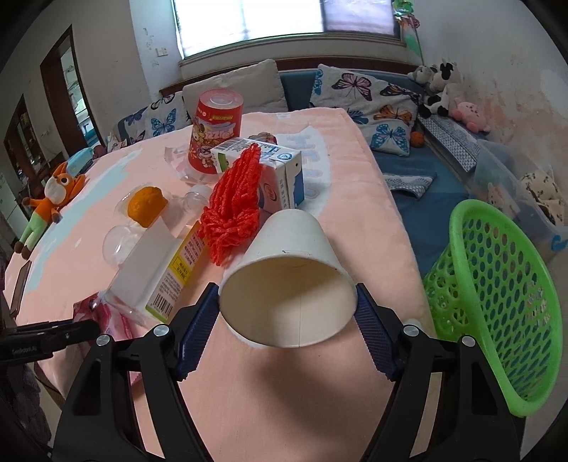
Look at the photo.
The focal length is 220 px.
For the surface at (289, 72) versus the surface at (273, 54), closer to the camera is the surface at (289, 72).
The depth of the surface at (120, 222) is 276 mm.
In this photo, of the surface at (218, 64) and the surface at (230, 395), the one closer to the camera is the surface at (230, 395).
